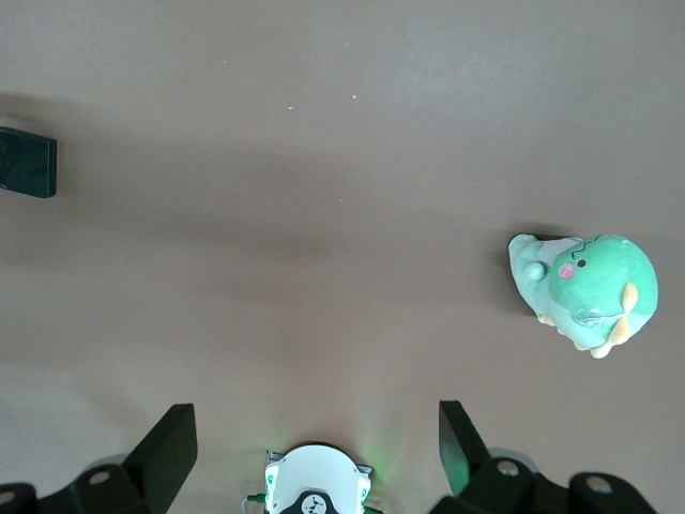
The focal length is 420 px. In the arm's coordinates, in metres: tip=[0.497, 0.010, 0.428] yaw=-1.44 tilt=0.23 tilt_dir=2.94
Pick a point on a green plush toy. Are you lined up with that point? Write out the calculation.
Green plush toy: pixel (589, 288)
Spot straight below the gripper: (356, 200)
Offset right in the image ≈ 0.245 m
Offset up in the image ≈ -0.059 m
Image right, in the arm's axes = (cos(yaw), sin(yaw)) = (cos(-1.44), sin(-1.44)) = (0.130, -0.991)
Image up, in the arm's axes = (-sin(yaw), cos(yaw)) = (0.991, 0.130)
Move = offset right × image right + offset up × image up = 0.245 × (0.130, -0.991) + (-0.059) × (0.991, 0.130) = (-0.027, -0.250) m
New position = tip + move = (0.497, 0.010) + (-0.027, -0.250) = (0.470, -0.240) m
Distance to move = √((-0.027)² + (-0.250)²) = 0.251 m
Lined up (within 0.02 m)? 0.251 ≥ 0.02, so no
